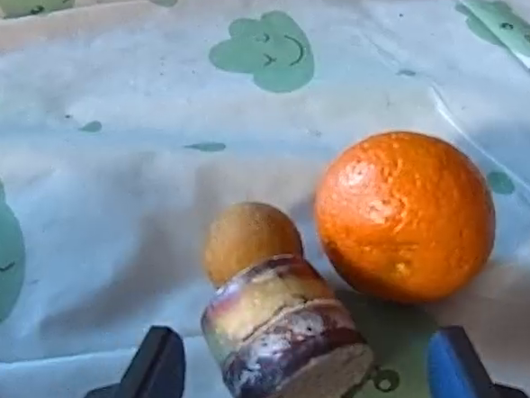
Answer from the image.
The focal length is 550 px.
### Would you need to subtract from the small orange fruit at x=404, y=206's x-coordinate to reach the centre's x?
yes

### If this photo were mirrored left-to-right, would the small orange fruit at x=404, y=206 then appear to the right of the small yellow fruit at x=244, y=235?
no

